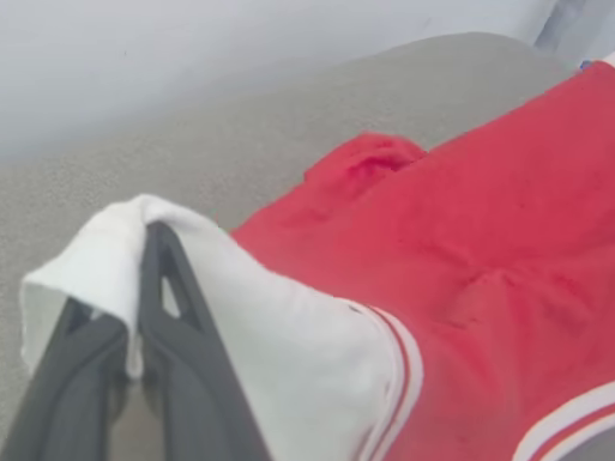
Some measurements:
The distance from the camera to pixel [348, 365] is 15.9 centimetres.
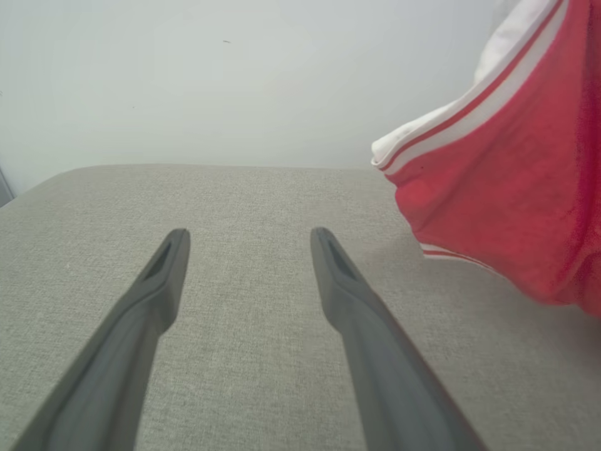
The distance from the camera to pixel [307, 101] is 59.1 centimetres.
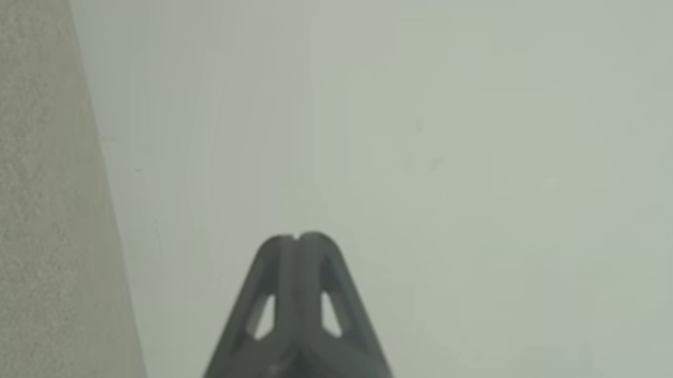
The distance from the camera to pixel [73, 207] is 33.7 centimetres.
